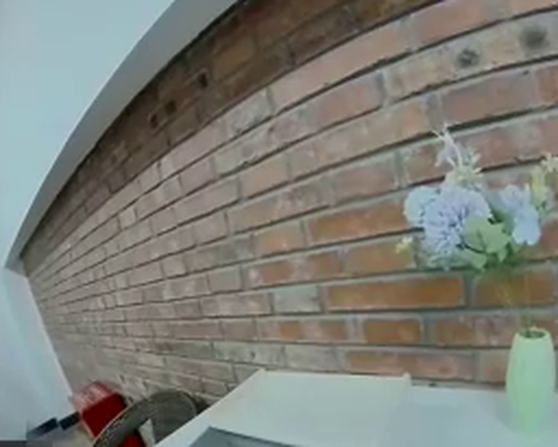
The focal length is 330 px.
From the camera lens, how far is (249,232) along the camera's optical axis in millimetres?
653

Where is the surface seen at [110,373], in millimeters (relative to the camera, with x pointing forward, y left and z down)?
(1384, 837, 694)

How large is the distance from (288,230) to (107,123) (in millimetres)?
582

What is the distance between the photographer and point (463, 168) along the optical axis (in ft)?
0.98

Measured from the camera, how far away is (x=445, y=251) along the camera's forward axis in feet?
0.95

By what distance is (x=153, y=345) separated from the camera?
100.2cm

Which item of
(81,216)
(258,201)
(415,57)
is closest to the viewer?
(415,57)

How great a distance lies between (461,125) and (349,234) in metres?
0.22

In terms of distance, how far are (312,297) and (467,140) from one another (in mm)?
351

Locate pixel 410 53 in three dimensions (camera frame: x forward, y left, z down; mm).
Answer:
(429, -173, -237)

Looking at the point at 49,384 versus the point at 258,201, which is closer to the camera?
the point at 258,201

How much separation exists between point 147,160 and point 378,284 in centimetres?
65.5

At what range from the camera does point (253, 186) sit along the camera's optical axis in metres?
0.63

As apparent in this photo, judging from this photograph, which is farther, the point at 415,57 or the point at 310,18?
the point at 310,18

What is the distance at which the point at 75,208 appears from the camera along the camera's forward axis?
122.3cm

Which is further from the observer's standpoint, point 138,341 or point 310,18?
point 138,341

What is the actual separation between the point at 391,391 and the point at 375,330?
164mm

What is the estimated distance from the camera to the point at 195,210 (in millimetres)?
749

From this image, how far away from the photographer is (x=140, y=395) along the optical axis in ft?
3.90

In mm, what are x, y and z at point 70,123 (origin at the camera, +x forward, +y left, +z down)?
(778, 519, -276)

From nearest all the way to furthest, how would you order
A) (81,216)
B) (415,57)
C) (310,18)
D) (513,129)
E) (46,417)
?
(513,129), (415,57), (310,18), (81,216), (46,417)

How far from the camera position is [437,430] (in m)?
0.34

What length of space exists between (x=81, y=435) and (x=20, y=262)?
55.87 inches
